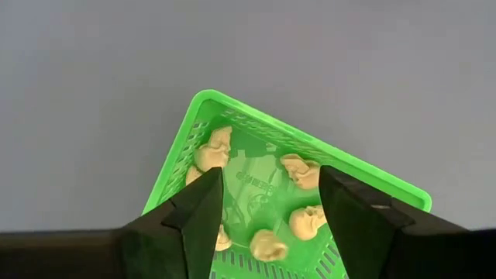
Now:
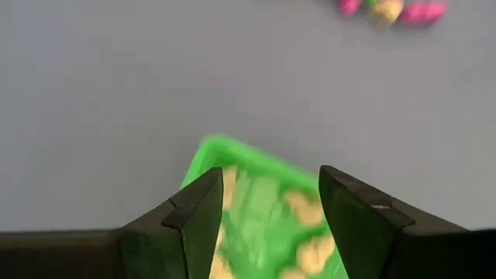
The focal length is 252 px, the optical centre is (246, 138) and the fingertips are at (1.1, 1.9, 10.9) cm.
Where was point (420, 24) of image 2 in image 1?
out of view
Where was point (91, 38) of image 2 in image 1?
out of view
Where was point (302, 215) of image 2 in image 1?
[299, 182]
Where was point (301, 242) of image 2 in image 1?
[296, 209]
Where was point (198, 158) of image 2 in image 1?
[190, 115]
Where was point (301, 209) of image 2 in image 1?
[299, 176]
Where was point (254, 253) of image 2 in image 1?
[250, 220]
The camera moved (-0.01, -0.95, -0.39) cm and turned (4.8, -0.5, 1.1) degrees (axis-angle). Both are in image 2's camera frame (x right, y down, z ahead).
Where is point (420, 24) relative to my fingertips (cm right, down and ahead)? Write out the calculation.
In image 1: out of view, so can't triangulate
Depth ~ 20.2 cm
Right of the camera ~ 14.2 cm
Down from the camera ~ -9.3 cm
From the fingertips = (right, down, depth) - fingertips = (14.2, -9.3, 20.2) - (1.1, 1.9, 10.9) = (13.1, -11.2, 9.3) cm
Would closing now pinch that exact spot? no
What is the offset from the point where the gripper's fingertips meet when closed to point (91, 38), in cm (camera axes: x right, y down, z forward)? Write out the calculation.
In image 1: out of view, so can't triangulate
Depth ~ 17.0 cm
Right of the camera ~ -10.5 cm
Down from the camera ~ -6.9 cm
From the fingertips = (right, down, depth) - fingertips = (-10.5, -6.9, 17.0) - (1.1, 1.9, 10.9) = (-11.6, -8.8, 6.1) cm
Would closing now pinch that exact spot? no
